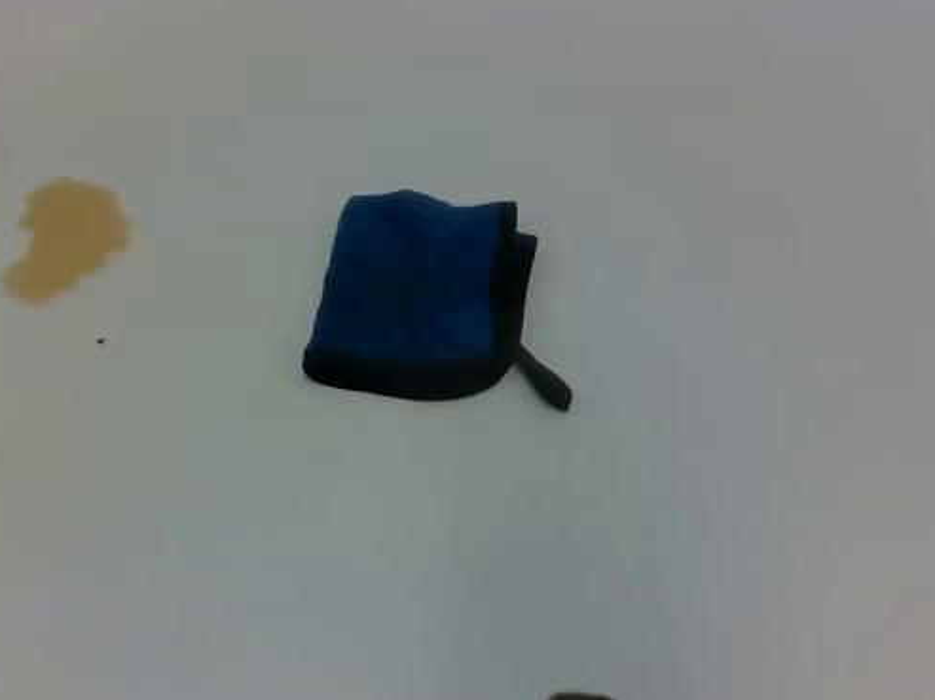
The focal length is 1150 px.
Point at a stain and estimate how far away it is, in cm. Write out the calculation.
Pixel: (65, 238)
Endpoints: (3, 276), (114, 194)
Size in pixels = sqrt((114 - 3)^2 + (276 - 194)^2) = 138 px
True size: about 7.9 cm
Depth = focal length * true size / size in pixels = 1150 * 7.9 / 138 = 65.8 cm
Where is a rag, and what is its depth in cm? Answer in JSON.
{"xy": [416, 298], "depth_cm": 58.5}
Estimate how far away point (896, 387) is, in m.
0.573
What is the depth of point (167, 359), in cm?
59.0
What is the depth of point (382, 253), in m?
0.599
